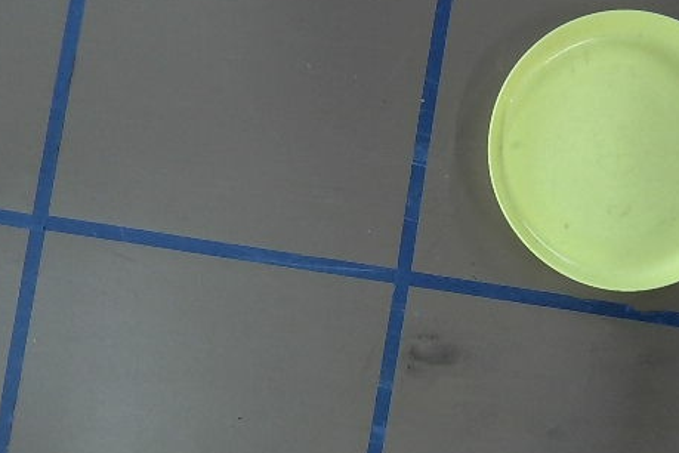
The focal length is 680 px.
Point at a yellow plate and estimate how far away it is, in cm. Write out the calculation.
Location: (627, 133)
Edges: (626, 11), (626, 289)
Span in pixels = 289 - 11 = 278 px
True span ≈ 18.3 cm
Depth = focal length * true span / span in pixels = 680 * 18.3 / 278 = 44.8 cm
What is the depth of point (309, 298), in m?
0.458
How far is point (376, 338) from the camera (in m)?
0.459
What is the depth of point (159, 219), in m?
0.455
